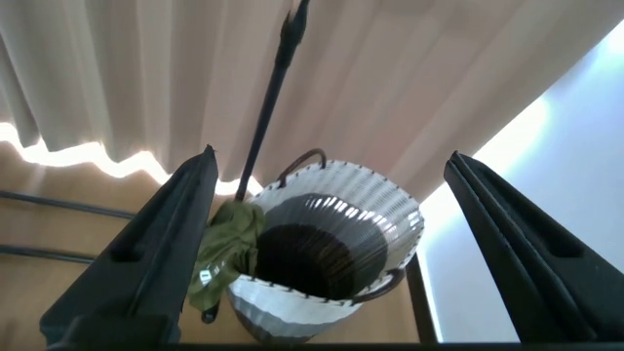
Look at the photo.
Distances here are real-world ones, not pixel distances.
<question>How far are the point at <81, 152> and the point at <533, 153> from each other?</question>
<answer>133.2 cm.</answer>
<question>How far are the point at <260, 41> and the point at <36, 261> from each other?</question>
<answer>80.1 cm.</answer>
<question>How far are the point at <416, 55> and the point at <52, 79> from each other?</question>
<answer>95.8 cm.</answer>
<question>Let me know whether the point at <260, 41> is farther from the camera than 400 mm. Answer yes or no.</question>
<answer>Yes.</answer>
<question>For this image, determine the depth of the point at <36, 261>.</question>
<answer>78.1 cm.</answer>
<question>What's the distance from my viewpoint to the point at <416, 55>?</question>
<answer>80.4 cm.</answer>
